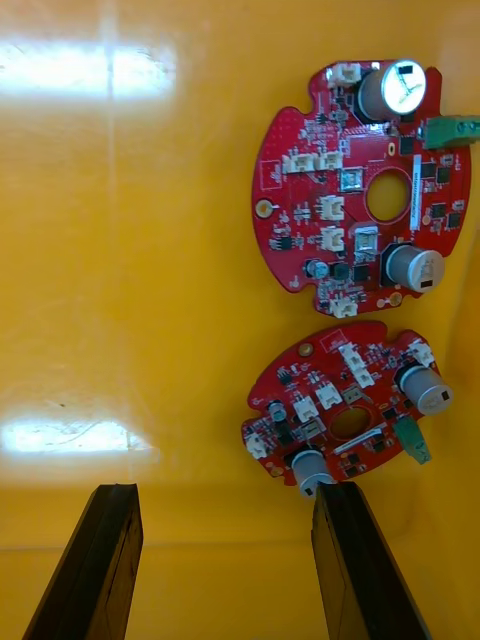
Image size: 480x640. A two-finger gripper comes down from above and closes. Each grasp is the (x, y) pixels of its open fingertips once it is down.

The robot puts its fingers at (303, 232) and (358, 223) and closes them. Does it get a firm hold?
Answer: Yes

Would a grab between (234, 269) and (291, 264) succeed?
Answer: No

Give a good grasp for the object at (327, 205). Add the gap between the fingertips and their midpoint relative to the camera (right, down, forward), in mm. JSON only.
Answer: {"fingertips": [[294, 226], [365, 219]], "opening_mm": 29, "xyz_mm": [37, -33, 146]}

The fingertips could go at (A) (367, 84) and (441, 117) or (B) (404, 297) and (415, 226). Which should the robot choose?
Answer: B

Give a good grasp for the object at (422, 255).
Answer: [[385, 308], [425, 216]]

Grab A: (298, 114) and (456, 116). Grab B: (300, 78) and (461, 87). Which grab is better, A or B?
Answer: B

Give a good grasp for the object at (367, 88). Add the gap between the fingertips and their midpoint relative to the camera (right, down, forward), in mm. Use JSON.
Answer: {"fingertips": [[334, 91], [430, 88]], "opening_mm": 36, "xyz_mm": [52, -75, 133]}

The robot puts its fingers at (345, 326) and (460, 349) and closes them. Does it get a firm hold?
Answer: No

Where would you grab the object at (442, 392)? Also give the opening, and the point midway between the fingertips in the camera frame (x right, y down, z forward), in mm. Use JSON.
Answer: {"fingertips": [[382, 433], [465, 304]], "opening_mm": 68, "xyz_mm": [86, 27, 174]}

